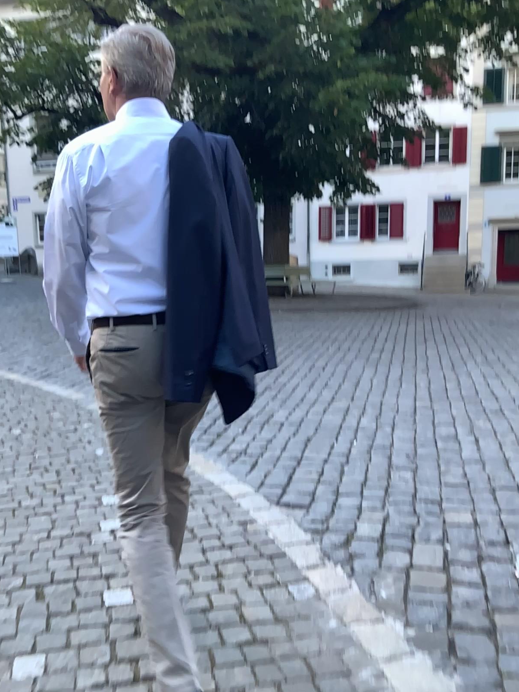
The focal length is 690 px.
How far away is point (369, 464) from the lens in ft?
13.1

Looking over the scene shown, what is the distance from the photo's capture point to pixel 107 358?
177 centimetres

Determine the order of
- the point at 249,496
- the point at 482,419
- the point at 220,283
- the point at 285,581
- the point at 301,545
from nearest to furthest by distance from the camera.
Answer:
1. the point at 220,283
2. the point at 285,581
3. the point at 301,545
4. the point at 249,496
5. the point at 482,419

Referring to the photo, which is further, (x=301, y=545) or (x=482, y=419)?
(x=482, y=419)

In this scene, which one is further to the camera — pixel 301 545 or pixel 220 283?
pixel 301 545

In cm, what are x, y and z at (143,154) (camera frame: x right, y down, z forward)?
(-29, -47, 172)

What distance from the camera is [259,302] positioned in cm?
180

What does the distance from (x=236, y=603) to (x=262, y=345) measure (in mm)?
1182

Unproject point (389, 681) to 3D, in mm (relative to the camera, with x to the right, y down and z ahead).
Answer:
(387, 1002, 2048)

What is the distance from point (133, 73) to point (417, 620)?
197 centimetres

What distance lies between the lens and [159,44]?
184cm

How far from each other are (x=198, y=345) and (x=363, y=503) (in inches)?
77.1

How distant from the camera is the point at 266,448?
438 cm

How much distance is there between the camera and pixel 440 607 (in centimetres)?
248

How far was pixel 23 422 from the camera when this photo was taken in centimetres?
495

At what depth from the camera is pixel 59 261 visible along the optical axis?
1.77m

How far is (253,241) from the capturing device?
1850mm

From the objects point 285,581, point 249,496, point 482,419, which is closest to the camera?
point 285,581

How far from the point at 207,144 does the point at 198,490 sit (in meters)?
2.22

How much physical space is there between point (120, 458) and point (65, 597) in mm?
983

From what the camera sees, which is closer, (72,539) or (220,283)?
(220,283)

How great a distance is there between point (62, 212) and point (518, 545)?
2311 millimetres

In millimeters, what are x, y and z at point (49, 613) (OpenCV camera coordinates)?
(-727, 926, 2367)
